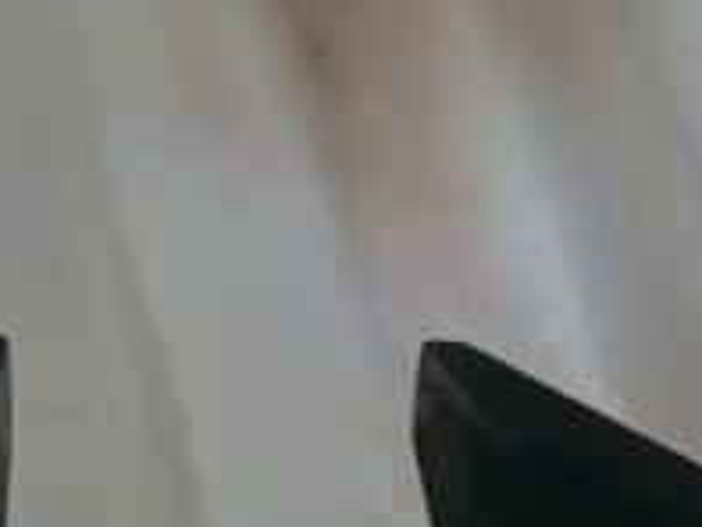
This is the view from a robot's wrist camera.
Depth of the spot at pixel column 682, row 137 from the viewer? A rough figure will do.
0.26 meters
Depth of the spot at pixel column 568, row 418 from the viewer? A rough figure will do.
0.09 meters
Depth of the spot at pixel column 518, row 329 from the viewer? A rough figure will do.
0.25 meters
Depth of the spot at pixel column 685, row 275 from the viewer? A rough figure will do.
0.26 meters
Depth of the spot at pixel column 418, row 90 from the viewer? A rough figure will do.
0.26 meters
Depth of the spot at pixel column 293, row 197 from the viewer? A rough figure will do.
0.25 meters
